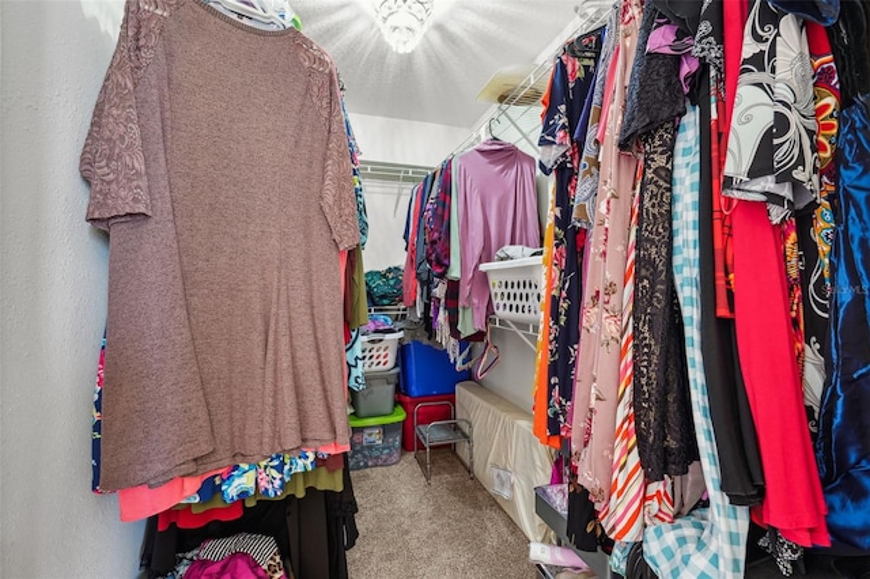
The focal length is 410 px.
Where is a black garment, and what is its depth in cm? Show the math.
Location: (725, 352)
Endpoints: (704, 67), (741, 503)
Apparent size = √((741 − 704)² + (503 − 67)²) = 438 px
Actual size ≈ 85.3 cm
Depth = focal length × actual size / apparent size = 410 × 85.3 / 438 = 79.8 cm
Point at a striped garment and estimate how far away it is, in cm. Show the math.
Location: (625, 435)
Endpoints: (623, 538), (636, 180)
Apparent size = √((636 − 623)² + (538 − 180)²) = 358 px
Actual size ≈ 79.5 cm
Depth = focal length × actual size / apparent size = 410 × 79.5 / 358 = 91.0 cm
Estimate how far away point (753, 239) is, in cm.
80.5
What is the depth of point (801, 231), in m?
0.83
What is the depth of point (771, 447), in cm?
75.3
